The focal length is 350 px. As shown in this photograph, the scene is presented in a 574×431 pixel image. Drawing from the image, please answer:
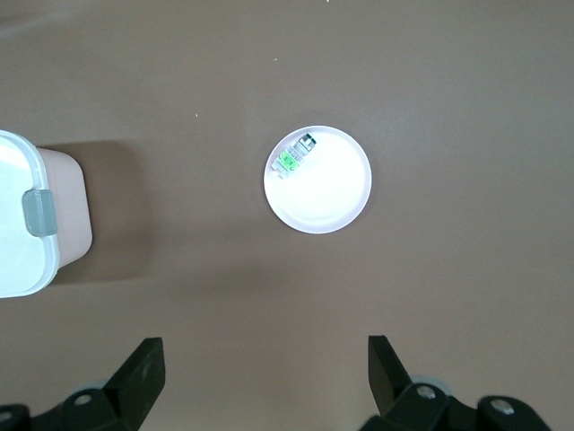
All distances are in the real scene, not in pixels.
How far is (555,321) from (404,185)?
14.85 inches

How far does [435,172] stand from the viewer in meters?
0.60

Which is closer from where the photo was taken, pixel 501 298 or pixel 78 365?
pixel 501 298

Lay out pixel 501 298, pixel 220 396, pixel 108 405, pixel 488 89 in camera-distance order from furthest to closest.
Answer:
pixel 220 396, pixel 501 298, pixel 488 89, pixel 108 405

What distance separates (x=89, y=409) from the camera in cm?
10.0

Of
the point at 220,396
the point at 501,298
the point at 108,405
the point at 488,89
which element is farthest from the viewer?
the point at 220,396

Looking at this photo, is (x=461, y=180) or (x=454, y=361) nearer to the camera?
(x=461, y=180)

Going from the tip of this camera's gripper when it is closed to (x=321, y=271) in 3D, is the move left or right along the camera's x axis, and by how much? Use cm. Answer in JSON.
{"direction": "right", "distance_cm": 7.0}

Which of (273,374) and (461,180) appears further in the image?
(273,374)

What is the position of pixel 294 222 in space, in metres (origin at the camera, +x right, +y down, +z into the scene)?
(0.010, 0.009, 0.617)

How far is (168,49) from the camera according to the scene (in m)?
0.60

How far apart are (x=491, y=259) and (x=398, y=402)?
61.5 centimetres

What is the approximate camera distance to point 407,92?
1.939 feet

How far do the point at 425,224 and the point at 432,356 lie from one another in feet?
0.82

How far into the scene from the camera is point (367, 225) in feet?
2.04

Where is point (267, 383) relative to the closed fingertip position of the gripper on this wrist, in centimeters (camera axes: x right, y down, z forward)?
(-3.0, 26.1, 50.0)

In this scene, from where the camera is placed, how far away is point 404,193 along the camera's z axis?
0.61 metres

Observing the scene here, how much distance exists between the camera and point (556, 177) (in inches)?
23.56

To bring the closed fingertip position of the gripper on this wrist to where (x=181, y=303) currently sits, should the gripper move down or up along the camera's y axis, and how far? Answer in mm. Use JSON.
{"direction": "down", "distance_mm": 102}

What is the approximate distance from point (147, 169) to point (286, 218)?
0.27 m

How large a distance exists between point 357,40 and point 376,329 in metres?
0.51

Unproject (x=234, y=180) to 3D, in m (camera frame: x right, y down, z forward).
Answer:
(-0.097, -0.064, 0.620)

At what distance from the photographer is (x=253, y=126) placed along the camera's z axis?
1.994 ft

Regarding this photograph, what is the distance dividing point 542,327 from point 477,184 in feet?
0.96

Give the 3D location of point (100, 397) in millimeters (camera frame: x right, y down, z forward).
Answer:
(-59, 56, 107)

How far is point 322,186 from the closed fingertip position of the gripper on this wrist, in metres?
0.47

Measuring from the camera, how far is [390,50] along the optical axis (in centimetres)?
58.4
